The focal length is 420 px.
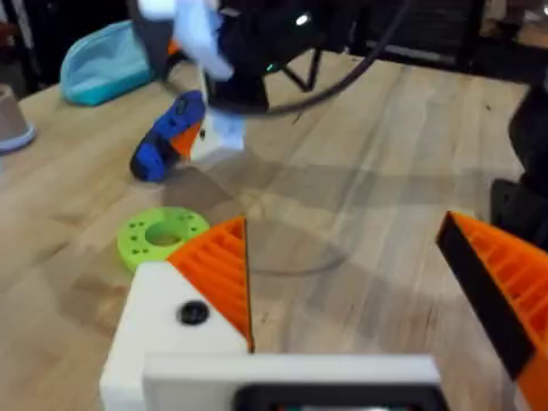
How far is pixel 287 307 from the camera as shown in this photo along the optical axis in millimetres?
360

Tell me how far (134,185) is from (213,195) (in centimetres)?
9.5

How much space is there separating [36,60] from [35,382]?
2745 mm

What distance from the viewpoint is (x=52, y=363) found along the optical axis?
0.297 metres

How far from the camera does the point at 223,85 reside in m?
0.327

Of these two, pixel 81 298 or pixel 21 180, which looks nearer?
pixel 81 298

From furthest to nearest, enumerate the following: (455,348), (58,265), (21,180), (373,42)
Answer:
(373,42) > (21,180) > (58,265) > (455,348)

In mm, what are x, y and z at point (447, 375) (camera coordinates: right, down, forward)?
(130, 128, 324)

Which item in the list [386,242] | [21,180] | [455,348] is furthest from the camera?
[21,180]

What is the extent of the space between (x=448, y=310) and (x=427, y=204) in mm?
156

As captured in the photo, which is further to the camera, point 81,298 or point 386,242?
point 386,242

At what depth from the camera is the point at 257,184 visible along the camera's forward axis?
0.505 metres

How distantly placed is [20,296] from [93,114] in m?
0.360

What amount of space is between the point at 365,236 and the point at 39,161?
0.405 meters

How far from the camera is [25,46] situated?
2.408m

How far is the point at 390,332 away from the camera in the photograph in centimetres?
35.1

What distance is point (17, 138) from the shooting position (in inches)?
20.60

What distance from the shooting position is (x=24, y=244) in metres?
0.393

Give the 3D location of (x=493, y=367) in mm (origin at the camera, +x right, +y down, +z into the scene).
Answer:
(168, 125, 334)

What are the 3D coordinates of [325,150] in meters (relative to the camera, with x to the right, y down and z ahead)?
(0.069, -0.076, 0.582)

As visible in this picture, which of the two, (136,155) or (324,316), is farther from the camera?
(136,155)

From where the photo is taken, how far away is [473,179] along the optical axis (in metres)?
0.549

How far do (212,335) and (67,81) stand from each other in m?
0.632
